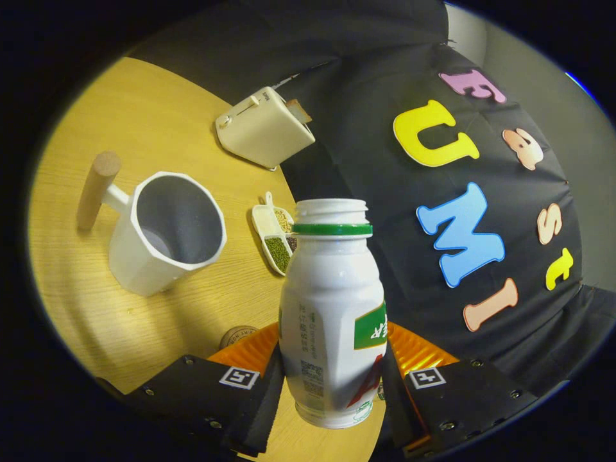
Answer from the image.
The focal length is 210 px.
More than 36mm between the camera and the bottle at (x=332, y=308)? yes
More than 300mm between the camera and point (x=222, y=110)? yes
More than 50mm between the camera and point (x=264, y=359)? yes
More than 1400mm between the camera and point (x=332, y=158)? no
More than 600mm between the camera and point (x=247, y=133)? no
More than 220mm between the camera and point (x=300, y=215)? no
